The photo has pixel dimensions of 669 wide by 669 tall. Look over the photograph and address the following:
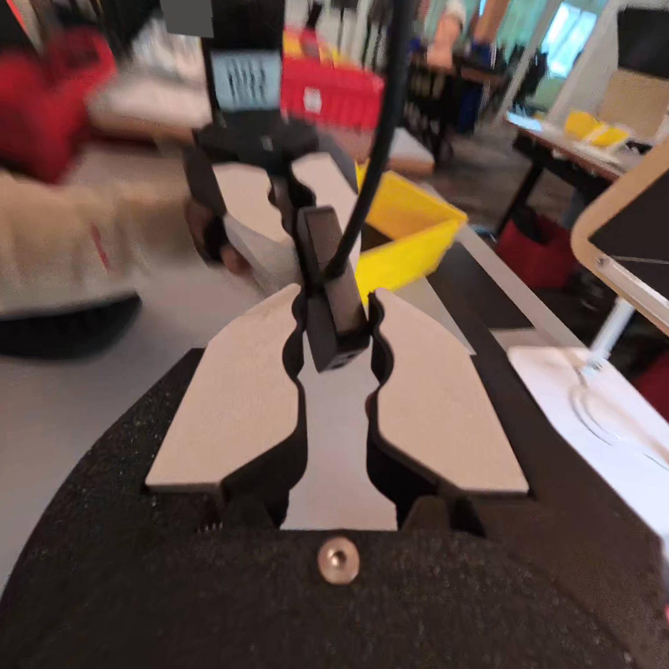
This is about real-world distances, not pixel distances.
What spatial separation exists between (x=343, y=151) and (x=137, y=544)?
21.1 cm

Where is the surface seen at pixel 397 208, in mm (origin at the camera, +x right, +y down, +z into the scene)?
(111, -224, 600)

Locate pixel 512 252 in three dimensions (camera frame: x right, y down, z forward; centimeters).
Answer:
(108.9, -51.6, 210.2)

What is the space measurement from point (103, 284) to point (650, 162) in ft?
1.82

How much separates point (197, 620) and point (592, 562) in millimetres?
57

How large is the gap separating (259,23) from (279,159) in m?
0.07

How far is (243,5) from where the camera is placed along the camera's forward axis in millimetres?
164

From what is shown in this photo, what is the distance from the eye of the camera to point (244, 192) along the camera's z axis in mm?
173

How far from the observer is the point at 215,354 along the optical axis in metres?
0.09

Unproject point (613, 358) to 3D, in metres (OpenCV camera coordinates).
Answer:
(1.374, 0.107, 1.721)

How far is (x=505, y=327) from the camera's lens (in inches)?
20.60

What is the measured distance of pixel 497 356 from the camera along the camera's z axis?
47.2cm

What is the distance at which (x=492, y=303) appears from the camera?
560mm

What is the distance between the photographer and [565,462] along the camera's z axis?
0.226 ft

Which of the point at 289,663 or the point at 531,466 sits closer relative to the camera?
the point at 289,663

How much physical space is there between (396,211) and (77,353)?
19.62 inches

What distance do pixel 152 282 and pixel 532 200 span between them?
146.41 inches

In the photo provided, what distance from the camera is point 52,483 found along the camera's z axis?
10.80 inches

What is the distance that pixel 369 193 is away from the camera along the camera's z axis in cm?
10.3
